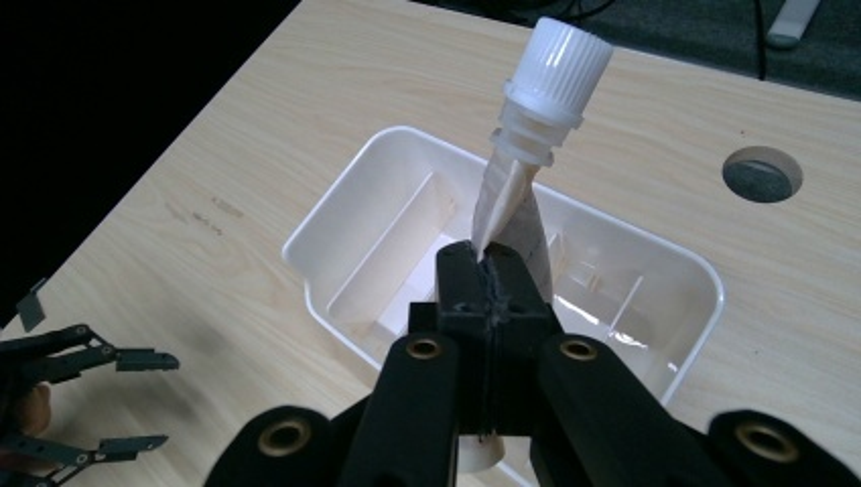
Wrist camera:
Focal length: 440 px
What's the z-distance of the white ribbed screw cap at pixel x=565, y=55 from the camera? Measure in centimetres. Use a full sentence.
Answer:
The distance between the lens and the white ribbed screw cap at pixel x=565, y=55 is 8.4 centimetres.
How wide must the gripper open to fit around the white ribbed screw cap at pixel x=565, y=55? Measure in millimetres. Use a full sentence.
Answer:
The true width of the white ribbed screw cap at pixel x=565, y=55 is 16 millimetres.
